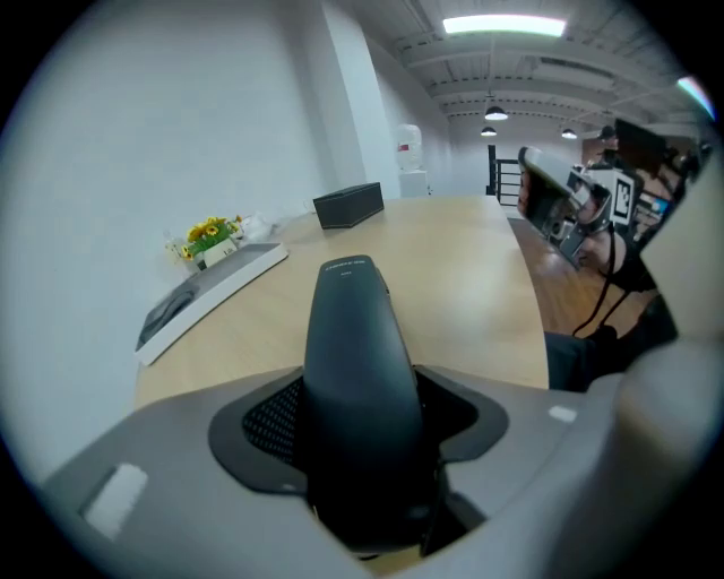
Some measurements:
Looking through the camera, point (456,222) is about thirty-five centimetres away.
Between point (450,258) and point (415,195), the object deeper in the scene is point (415,195).
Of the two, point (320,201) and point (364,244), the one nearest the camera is point (364,244).
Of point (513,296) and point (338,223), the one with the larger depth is point (338,223).
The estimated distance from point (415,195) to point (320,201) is one hundred fifty centimetres.
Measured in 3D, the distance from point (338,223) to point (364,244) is nineteen centimetres.
